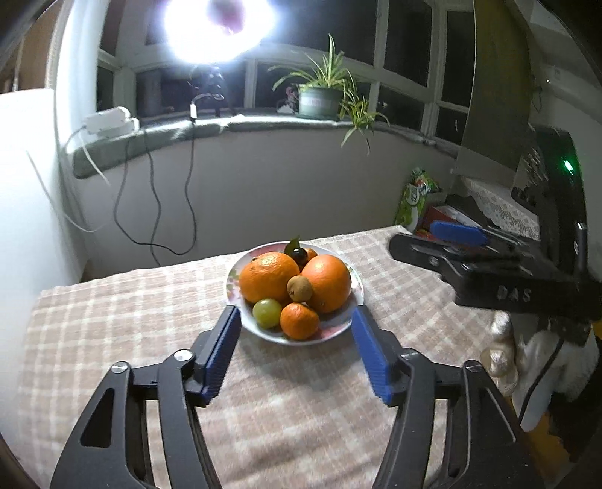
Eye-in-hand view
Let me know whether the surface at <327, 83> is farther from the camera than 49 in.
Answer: No.
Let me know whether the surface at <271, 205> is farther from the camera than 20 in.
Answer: Yes.
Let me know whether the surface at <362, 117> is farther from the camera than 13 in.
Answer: Yes.
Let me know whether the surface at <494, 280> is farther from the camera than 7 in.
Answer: No.
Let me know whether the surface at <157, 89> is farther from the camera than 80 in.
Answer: No.
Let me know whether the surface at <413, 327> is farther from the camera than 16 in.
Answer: No.
